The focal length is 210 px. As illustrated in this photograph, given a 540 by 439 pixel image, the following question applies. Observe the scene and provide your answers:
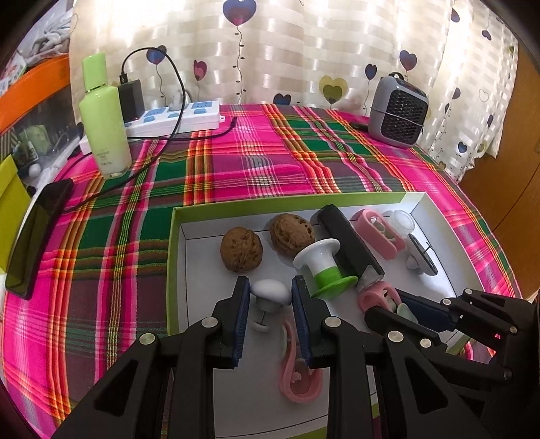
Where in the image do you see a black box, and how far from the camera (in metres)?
(351, 243), 0.136 metres

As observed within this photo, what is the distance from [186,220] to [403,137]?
0.390 metres

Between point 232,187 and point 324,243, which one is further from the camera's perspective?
point 232,187

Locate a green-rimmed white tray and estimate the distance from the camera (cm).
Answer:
(247,396), 9.0 cm

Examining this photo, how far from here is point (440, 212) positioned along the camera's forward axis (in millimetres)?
159

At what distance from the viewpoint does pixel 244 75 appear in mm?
339

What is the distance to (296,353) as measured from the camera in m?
0.098

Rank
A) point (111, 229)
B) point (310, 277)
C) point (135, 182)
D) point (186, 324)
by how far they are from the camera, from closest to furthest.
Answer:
point (186, 324) → point (310, 277) → point (111, 229) → point (135, 182)

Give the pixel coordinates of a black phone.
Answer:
(37,233)

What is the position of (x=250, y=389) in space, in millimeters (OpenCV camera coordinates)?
(-11, 92, 93)

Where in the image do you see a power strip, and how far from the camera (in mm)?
[176, 118], 249 mm

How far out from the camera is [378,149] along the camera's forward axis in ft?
0.996

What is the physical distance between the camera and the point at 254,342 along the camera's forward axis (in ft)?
0.368

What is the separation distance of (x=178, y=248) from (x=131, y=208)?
90 millimetres

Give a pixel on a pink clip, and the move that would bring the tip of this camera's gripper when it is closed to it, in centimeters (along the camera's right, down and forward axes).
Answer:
(299, 375), offset (1.6, 4.2, -4.2)

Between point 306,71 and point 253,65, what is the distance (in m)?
0.121

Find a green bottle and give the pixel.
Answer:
(105, 118)

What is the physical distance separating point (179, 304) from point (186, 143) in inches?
8.66

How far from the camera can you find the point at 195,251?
0.147 metres

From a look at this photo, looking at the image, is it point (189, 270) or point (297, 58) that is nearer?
point (189, 270)

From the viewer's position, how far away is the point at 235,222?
0.489 feet

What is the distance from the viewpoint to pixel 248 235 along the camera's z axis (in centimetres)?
13.3

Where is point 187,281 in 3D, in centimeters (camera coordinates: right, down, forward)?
(-5.6, 3.5, 13.2)
